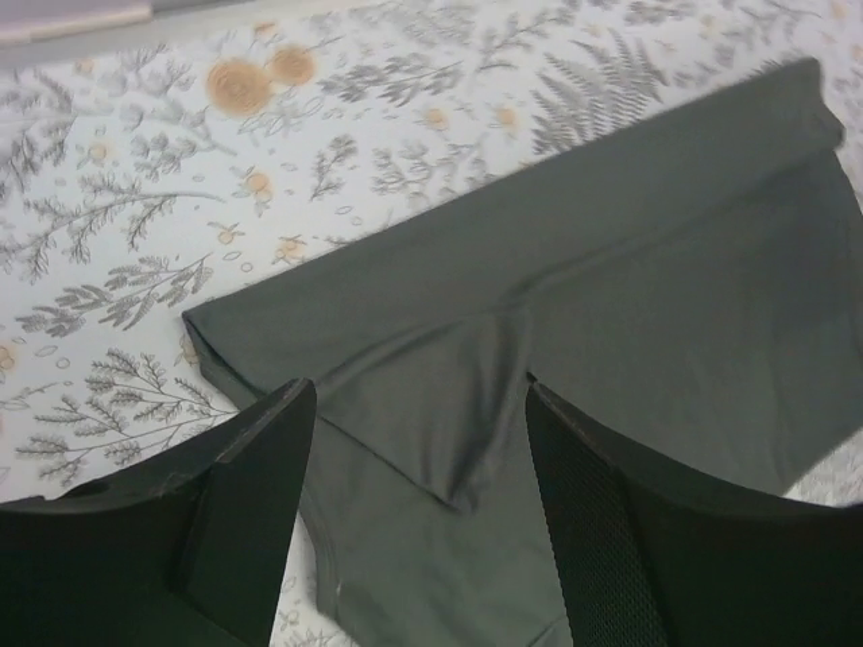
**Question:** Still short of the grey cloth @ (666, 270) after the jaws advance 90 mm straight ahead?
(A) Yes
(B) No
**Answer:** A

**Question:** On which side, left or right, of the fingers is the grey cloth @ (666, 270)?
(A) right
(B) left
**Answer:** A

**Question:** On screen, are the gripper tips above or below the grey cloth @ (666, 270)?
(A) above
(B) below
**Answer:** B

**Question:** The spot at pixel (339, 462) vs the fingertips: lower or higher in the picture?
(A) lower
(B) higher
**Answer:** A

